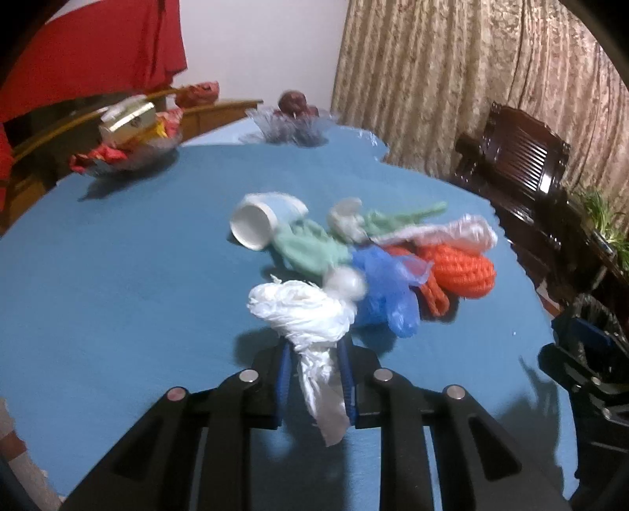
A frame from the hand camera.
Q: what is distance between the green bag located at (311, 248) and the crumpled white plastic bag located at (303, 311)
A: 9 cm
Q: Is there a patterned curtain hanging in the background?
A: Yes, a beige and brown patterned curtain hangs behind the chair.
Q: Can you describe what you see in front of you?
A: My gripper is holding a crumpled white plastic bag above a table with a blue cover. Beyond it is a pile of crumpled bags in green, blue and white, along with a cup and something orange and knitted. Further back are bowls of items, a dark wooden chair and a patterned curtain.
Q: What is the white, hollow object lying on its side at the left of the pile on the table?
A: A white paper cup.
